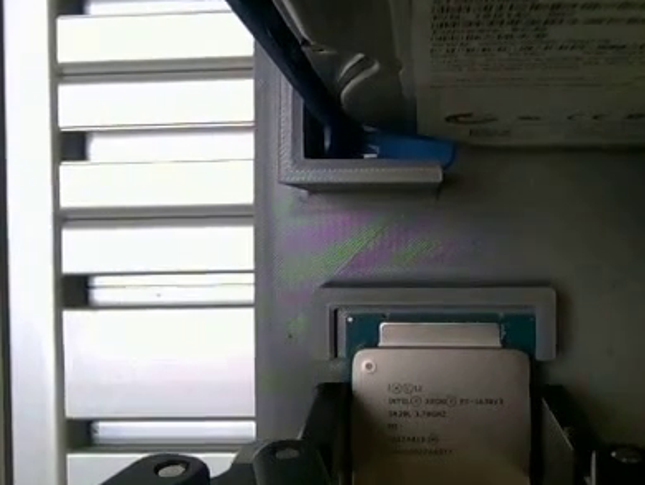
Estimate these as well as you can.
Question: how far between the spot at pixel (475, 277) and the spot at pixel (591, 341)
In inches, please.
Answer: ~1.3 inches

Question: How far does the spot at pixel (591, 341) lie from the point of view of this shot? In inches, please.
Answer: ~6.2 inches

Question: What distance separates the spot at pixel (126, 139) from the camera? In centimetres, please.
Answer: ~18.2 centimetres

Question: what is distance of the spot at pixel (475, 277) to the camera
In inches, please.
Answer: ~6.4 inches

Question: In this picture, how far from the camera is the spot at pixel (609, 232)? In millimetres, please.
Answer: ~156 millimetres

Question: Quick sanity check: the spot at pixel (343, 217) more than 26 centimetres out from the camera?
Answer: no

